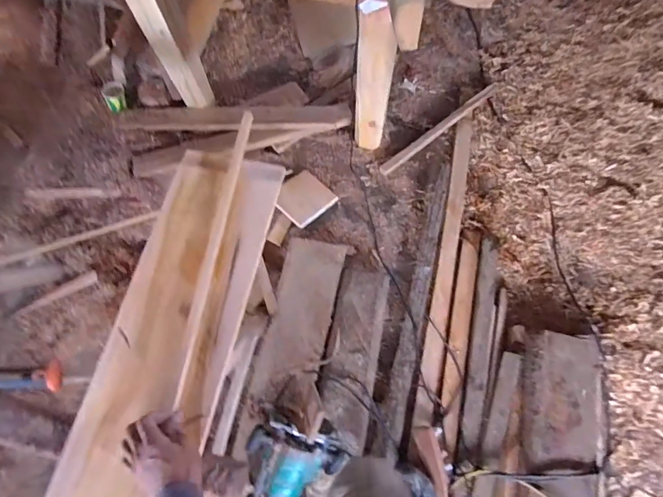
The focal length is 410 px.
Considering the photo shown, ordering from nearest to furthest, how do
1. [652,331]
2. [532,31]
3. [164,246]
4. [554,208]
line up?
1. [164,246]
2. [652,331]
3. [554,208]
4. [532,31]

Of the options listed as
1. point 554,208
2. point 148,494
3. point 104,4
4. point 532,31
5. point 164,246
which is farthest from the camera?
point 532,31

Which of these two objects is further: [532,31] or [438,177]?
[532,31]

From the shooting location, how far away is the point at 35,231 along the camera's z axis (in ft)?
5.157

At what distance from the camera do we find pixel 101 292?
1490mm

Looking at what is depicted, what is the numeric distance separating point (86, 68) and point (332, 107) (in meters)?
1.079

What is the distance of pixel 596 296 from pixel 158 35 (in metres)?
1.743

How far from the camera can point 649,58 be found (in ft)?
5.881

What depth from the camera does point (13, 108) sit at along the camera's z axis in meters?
1.786

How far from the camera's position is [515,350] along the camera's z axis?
1.354 metres

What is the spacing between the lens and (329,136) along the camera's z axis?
1.698m

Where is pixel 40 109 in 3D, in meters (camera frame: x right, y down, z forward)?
(-1.253, -0.600, 1.771)

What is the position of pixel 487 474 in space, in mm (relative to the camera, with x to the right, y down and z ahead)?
(464, 674, 1224)

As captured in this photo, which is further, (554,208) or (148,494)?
(554,208)

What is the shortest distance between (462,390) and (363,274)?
1.631 ft

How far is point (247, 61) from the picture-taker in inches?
72.93

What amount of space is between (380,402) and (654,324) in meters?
0.965

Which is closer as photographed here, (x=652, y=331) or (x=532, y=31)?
(x=652, y=331)

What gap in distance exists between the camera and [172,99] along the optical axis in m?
1.689

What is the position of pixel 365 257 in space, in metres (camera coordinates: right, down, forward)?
(0.128, 0.032, 1.536)

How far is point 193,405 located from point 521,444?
107.2cm

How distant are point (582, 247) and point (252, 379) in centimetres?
128.6

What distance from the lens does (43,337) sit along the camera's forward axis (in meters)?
1.428
